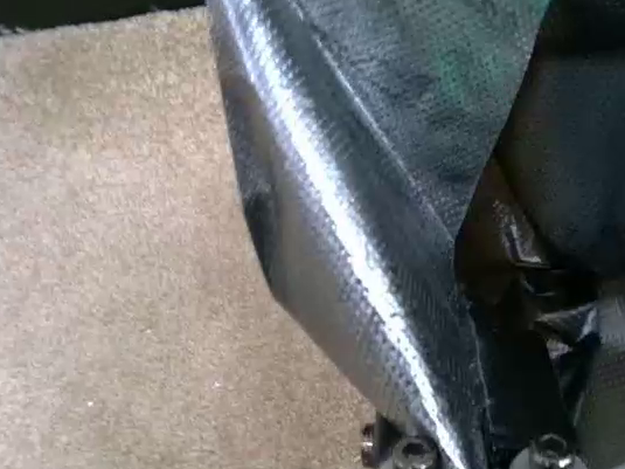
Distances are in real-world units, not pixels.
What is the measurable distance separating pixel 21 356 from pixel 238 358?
153 mm

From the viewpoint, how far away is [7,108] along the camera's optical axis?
0.554 meters

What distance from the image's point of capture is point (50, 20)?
0.591 metres

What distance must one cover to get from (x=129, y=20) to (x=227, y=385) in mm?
325

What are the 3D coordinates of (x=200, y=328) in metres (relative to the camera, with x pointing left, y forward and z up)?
(0.076, 0.411, -0.049)

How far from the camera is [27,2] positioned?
58.0cm

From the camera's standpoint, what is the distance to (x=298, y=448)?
35.6 centimetres

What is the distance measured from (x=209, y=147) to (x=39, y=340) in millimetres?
165

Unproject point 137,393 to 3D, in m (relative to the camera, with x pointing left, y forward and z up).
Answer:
(0.113, 0.395, -0.079)

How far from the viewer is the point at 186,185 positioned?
47.8 cm

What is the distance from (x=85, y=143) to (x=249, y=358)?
227 millimetres

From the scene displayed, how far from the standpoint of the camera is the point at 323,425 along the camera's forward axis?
0.361 metres

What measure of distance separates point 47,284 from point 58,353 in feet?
0.163

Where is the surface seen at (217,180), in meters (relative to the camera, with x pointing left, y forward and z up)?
(0.073, 0.475, 0.031)

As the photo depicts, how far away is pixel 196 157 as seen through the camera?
0.491 m

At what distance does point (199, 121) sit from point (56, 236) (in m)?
0.129

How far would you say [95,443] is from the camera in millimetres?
383

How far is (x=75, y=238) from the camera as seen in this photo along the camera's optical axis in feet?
1.544
